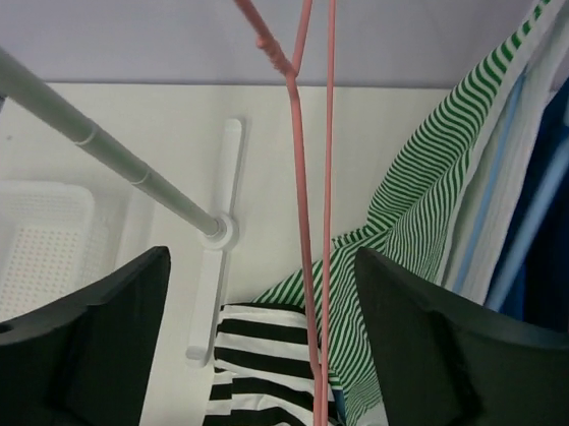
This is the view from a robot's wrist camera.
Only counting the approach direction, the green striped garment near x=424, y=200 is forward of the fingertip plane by 156 millimetres.
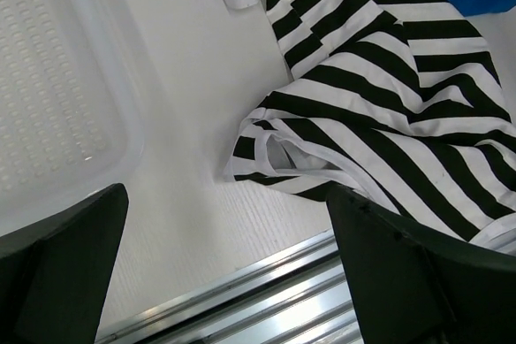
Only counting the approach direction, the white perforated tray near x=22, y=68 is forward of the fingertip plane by 205 millimetres.
